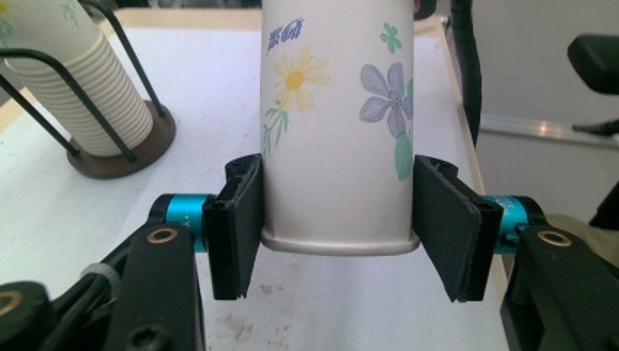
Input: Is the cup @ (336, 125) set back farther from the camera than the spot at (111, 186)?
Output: Nope.
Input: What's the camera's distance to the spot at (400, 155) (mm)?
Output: 96 mm.
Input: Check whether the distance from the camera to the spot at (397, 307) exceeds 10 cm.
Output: Yep.
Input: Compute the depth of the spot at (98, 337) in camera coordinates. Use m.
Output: 0.061 m.
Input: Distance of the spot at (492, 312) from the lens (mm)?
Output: 214 mm.
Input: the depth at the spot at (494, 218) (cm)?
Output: 7.2 cm.
